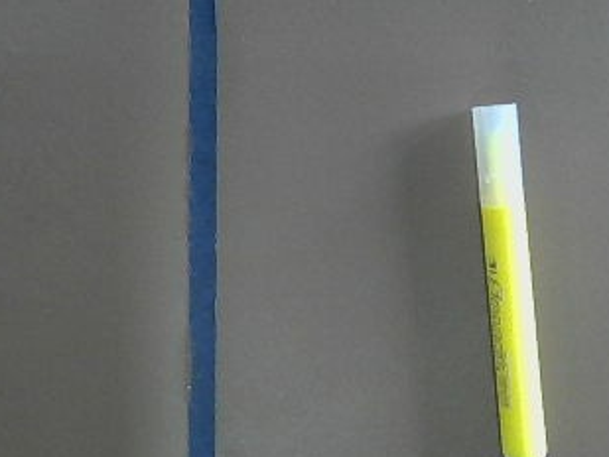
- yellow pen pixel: (x=513, y=294)
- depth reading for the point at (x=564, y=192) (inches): 13
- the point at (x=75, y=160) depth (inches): 13
